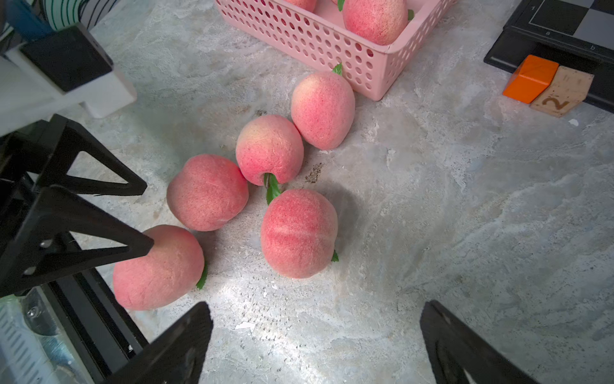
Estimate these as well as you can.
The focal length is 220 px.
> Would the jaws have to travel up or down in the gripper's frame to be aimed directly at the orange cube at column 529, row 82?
up
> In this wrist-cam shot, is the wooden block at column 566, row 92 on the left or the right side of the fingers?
right
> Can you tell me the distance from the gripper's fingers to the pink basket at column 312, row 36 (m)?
~0.277 meters
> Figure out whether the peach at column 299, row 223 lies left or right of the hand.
left
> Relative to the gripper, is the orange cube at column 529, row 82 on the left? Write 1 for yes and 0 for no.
0
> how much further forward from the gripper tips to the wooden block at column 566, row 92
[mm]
~172 millimeters
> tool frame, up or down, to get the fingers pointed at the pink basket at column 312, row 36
up
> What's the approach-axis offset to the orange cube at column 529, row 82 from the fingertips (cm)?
~19.0 centimeters
